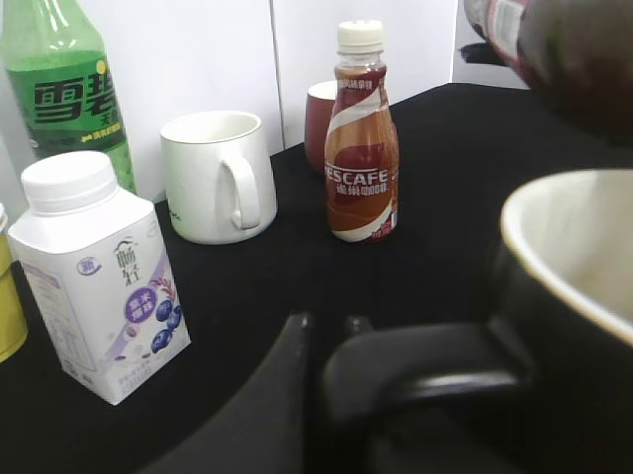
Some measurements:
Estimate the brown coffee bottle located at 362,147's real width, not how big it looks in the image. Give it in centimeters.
Approx. 5.1 centimeters.

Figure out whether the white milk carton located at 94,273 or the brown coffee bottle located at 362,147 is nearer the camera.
The white milk carton.

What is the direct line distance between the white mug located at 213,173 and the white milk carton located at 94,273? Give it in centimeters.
Approx. 15.9 centimeters.

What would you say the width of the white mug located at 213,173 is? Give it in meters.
Approx. 0.086 meters.

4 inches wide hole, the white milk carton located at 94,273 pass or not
Yes.

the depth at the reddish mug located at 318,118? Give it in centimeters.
Approx. 48.3 centimeters.

